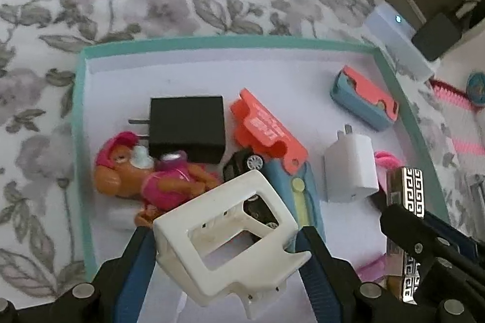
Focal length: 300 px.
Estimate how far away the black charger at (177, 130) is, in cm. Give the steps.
Real size ~ 5.1 cm
Edge pixels: (147, 131), (225, 130)
Apparent size = sqrt((225 - 147)**2 + (131 - 130)**2) = 78 px
Distance = focal length * real size / apparent size = 300 * 5.1 / 78 = 19.6 cm
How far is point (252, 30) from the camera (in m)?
0.285
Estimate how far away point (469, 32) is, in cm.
27.3
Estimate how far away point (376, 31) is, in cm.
33.5
